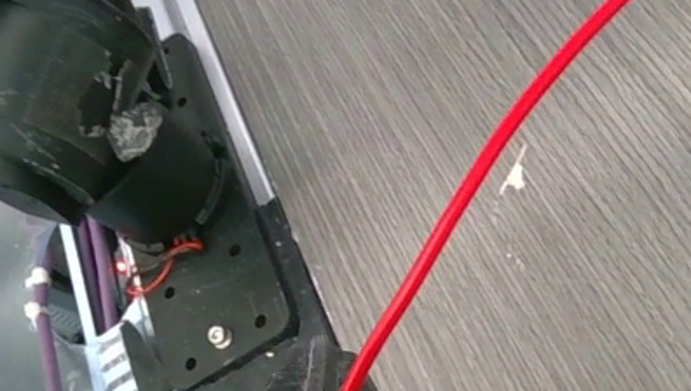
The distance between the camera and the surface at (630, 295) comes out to 276mm.
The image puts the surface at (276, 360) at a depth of 330mm.
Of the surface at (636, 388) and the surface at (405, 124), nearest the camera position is the surface at (636, 388).
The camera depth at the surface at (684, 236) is 276mm.
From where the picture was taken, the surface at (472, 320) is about 299mm away.
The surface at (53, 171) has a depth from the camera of 269mm.
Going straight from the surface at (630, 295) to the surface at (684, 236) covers 29mm.
